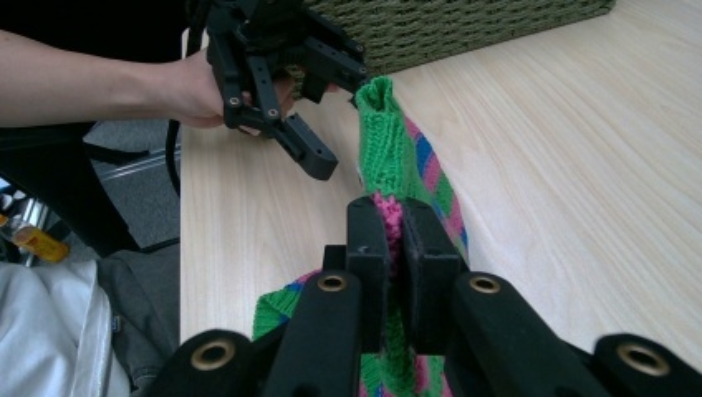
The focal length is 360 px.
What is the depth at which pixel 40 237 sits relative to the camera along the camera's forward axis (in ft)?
3.68

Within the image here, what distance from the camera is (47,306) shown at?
1.090ft

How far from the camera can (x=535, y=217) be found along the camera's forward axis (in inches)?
10.23

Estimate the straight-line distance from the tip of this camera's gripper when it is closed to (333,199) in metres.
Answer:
0.19

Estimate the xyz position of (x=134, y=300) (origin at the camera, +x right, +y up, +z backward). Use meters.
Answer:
(-0.223, -0.105, -0.369)

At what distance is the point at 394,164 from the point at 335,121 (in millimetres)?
247

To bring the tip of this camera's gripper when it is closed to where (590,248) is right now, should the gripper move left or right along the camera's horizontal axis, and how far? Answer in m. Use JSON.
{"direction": "right", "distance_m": 0.152}

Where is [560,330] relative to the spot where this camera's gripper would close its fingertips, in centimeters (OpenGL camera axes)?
(11.7, -7.2, -10.2)

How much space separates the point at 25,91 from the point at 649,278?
48.6cm

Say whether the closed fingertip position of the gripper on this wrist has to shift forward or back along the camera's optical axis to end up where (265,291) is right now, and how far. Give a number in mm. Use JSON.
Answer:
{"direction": "forward", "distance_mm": 145}

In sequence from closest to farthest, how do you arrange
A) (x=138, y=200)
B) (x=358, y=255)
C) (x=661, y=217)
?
(x=358, y=255)
(x=661, y=217)
(x=138, y=200)

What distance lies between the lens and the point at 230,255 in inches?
11.00

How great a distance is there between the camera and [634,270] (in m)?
0.23

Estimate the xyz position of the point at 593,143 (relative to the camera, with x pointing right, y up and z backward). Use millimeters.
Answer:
(198, 45, -291)

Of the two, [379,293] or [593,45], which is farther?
[593,45]

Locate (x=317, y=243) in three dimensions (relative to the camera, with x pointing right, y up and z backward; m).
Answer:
(-0.025, -0.035, -0.274)

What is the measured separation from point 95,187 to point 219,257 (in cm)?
31.1

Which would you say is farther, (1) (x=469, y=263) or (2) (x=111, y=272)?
(2) (x=111, y=272)

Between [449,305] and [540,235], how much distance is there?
209mm

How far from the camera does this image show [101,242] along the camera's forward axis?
524 millimetres

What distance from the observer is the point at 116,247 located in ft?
1.78

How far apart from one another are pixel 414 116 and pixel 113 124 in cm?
156.6

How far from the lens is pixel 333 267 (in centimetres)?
8.6

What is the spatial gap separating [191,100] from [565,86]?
1.084 ft

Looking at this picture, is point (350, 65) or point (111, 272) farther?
point (111, 272)

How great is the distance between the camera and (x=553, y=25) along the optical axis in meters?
0.39

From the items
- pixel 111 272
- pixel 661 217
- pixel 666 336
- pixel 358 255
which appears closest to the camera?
pixel 358 255
